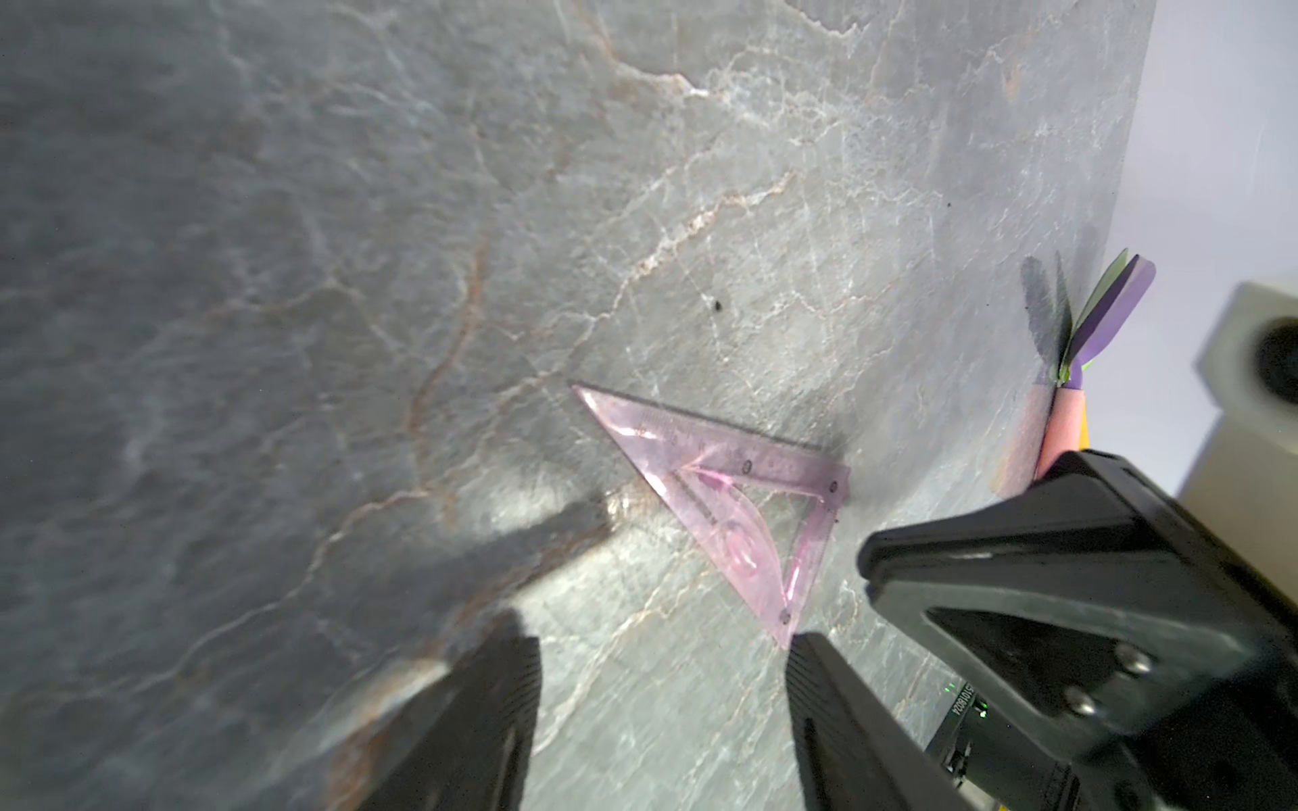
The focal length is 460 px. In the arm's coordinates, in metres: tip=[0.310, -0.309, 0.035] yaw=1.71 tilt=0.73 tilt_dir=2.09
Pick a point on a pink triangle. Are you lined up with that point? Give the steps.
Pink triangle: pixel (737, 505)
Going straight down, the gripper lands at: (603, 609)
Gap right in the image ≈ 0.047 m
Gap up in the image ≈ 0.012 m
Image right, in the arm's axes = (cos(yaw), sin(yaw)) = (cos(1.71), sin(1.71)) = (-0.139, 0.990)
Image up, in the arm's axes = (-sin(yaw), cos(yaw)) = (-0.990, -0.139)
Move = gap right × image right + gap up × image up = 0.047 × (-0.139, 0.990) + 0.012 × (-0.990, -0.139) = (-0.018, 0.045) m
Target = tip + move = (0.310, -0.309) + (-0.018, 0.045) = (0.292, -0.264) m
Length of the move = √((-0.018)² + 0.045²) = 0.048 m
Lined up (within 0.02 m)? 0.048 ≥ 0.02, so no
